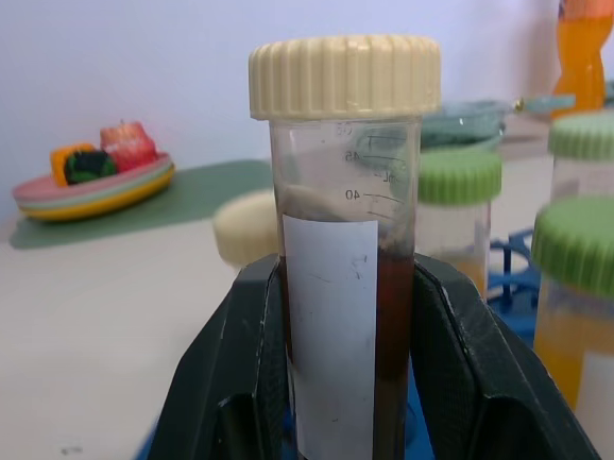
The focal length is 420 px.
> What's the depth of the spot at pixel <248, 364> in this frame?
I'd say 6.1 cm.
> Point to a cream cap, then give the depth in centimeters.
<344, 78>, 6.4 cm
